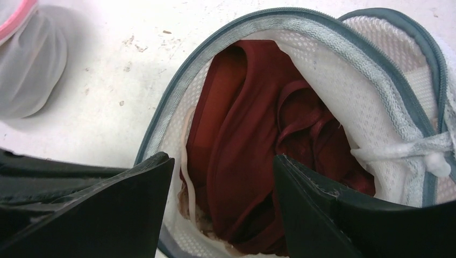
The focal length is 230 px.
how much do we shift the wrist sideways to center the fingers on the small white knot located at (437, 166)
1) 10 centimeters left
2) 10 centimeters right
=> 2
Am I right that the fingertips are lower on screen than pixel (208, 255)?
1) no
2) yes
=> 1
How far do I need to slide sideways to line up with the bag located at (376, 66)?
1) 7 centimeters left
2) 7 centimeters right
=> 2
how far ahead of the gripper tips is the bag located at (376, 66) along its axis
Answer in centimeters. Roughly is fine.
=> 1 centimeter.
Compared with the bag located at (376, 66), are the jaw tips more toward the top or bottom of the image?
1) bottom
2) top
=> 1
